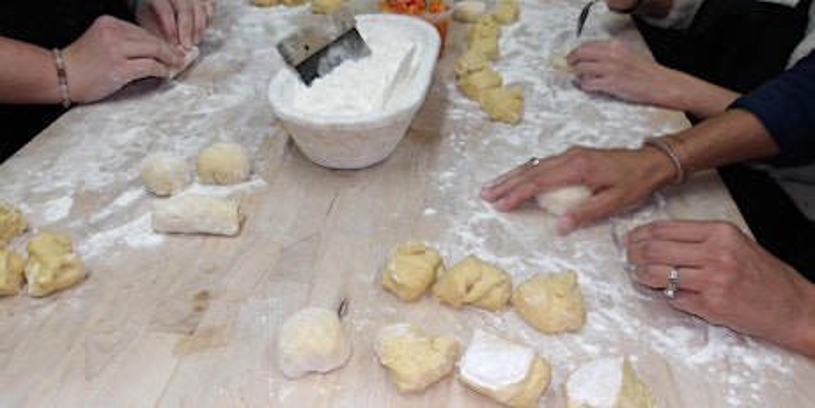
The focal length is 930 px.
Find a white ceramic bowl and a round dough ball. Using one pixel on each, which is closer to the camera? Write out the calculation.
White ceramic bowl: at (360, 126), depth ≈ 113.0 cm
Round dough ball: at (415, 355), depth ≈ 91.1 cm
Depths: 91.1 < 113.0
Answer: round dough ball
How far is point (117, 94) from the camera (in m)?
1.364
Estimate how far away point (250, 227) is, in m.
1.110
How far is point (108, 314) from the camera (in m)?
0.991
